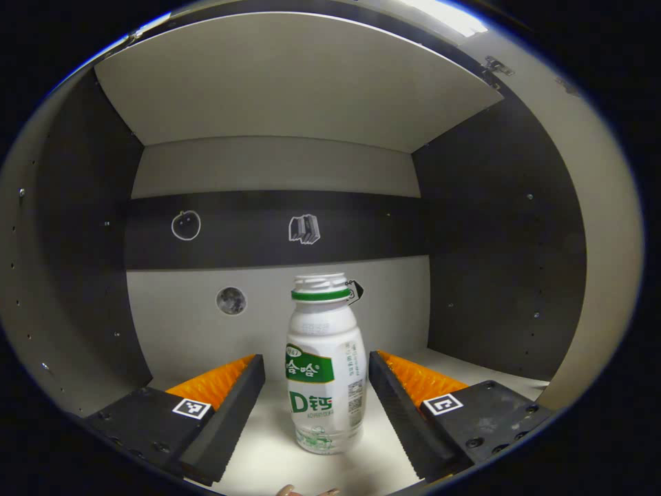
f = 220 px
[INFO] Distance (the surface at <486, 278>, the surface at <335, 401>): 26.7 cm.
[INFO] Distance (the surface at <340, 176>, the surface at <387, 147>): 13.1 cm.
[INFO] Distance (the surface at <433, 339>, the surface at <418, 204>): 28.4 cm.
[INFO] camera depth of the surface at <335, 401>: 11.3 cm.
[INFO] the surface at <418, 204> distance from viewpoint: 37.1 cm.
